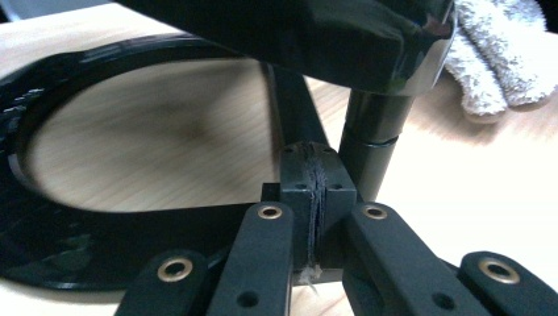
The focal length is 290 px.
**Question:** Give me the range from the camera to the spot at pixel 423,15. Reply in plain English.
**Answer:** The spot at pixel 423,15 has a depth from the camera of 61 millimetres.

**Question:** Find the distance between the spot at pixel 409,240 and the camera. Reply in plain English.
**Answer:** In this image, the depth of the spot at pixel 409,240 is roughly 65 millimetres.

**Question:** Can you tell how far the spot at pixel 159,117 is from the camera? Reply in plain English.
**Answer:** The spot at pixel 159,117 has a depth from the camera of 214 millimetres.

**Question:** Work out how far the spot at pixel 104,138 is from the camera's viewpoint. Reply in plain English.
**Answer:** The spot at pixel 104,138 is at a depth of 196 millimetres.

**Question:** Please estimate how far the spot at pixel 461,74 lies from the spot at pixel 409,240. Reply in plain English.
**Answer:** From the spot at pixel 461,74 to the spot at pixel 409,240 it is 159 millimetres.

**Question:** From where this photo was taken, how far away is the spot at pixel 216,131? Reply in plain English.
**Answer:** The estimated depth of the spot at pixel 216,131 from the camera is 204 millimetres.

**Question:** Please verify whether the lens is less than 280 millimetres from the spot at pixel 461,74. Yes or no?
**Answer:** Yes.

